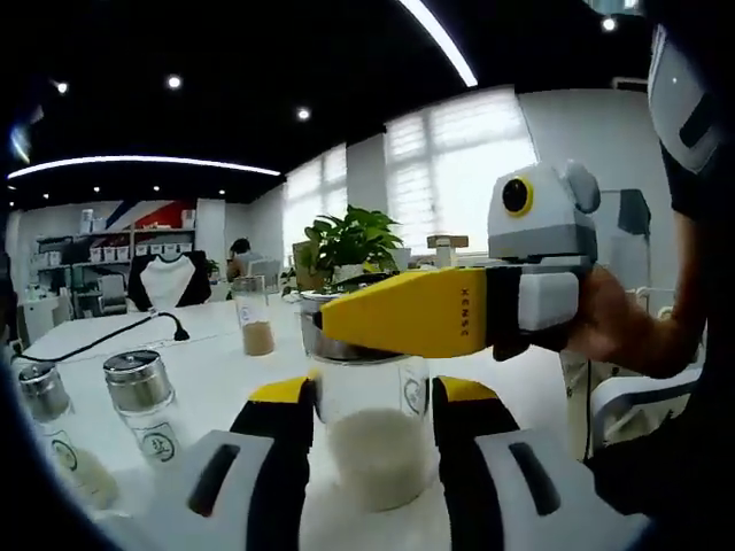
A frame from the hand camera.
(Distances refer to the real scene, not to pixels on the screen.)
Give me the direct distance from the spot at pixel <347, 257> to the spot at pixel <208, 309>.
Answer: 57.1 cm
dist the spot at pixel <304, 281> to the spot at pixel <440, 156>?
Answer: 202.0 cm
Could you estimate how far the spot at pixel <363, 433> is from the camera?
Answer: 8.2 cm
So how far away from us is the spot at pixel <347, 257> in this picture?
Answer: 88.3 cm
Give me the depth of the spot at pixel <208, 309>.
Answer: 73.8 cm
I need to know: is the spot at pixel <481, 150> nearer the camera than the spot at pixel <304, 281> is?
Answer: no
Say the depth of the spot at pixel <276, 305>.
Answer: 82.2 cm
